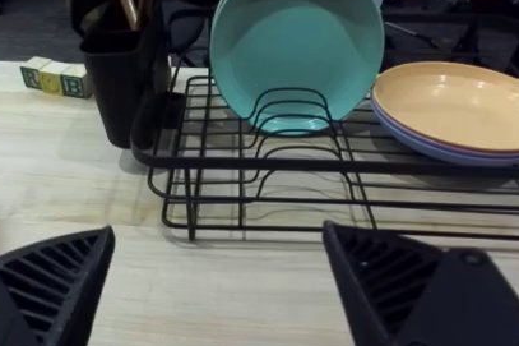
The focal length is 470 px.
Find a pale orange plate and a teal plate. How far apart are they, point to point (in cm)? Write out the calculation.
Pale orange plate: at (468, 106), depth ≈ 50.3 cm
Teal plate: at (299, 33), depth ≈ 48.6 cm
Offset in the image plane ≈ 20.0 cm
Depth offset = 50.3 - 48.6 = 1.7 cm
Total distance = √(offset in the image plane² + depth offset²) = √(20.0² + 1.7²) = 20.1 cm
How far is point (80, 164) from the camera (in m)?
0.48
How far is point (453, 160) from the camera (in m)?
0.42
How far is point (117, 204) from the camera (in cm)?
43.0
